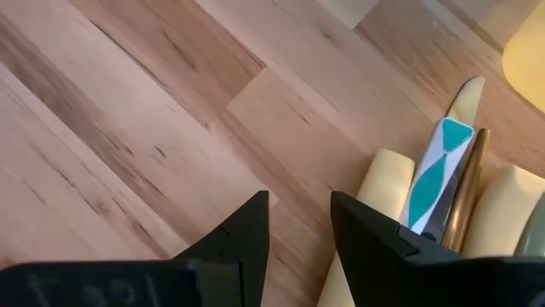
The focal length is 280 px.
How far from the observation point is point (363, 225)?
74mm

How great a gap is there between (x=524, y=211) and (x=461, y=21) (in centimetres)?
9.8

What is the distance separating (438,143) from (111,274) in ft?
0.416

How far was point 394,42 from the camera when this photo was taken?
0.141 metres

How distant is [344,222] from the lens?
87 mm

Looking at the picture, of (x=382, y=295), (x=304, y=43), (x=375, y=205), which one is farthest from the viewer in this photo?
(x=304, y=43)

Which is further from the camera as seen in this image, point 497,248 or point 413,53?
point 413,53

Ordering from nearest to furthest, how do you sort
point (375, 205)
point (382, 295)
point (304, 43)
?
point (382, 295) → point (375, 205) → point (304, 43)

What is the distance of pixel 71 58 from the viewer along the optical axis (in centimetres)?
13.5

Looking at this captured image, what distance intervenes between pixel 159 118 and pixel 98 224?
5.7 centimetres

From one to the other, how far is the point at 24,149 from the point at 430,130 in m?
0.197

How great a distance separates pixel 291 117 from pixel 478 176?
0.092 m

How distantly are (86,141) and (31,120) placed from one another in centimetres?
2.9

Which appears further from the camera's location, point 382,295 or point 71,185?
point 71,185

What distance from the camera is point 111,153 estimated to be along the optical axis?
0.427 feet

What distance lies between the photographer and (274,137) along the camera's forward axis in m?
0.134

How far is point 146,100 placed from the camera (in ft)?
0.439

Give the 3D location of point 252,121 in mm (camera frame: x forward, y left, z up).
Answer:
(134, 12, 15)

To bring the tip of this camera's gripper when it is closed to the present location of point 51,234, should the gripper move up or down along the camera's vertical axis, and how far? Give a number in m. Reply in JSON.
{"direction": "down", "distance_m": 0.019}

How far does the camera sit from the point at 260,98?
136 mm

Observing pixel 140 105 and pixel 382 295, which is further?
pixel 140 105

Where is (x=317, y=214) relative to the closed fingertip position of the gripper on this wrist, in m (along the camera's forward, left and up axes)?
(0.021, -0.008, -0.010)

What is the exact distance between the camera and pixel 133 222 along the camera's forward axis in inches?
4.99

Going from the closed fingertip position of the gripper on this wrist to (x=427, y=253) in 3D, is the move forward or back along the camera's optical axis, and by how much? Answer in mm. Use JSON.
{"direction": "back", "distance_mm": 50}

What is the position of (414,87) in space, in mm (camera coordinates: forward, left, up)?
(139, -69, 33)

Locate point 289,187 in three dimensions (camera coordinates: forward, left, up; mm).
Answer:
(131, -5, -16)

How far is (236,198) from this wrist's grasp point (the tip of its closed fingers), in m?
0.036
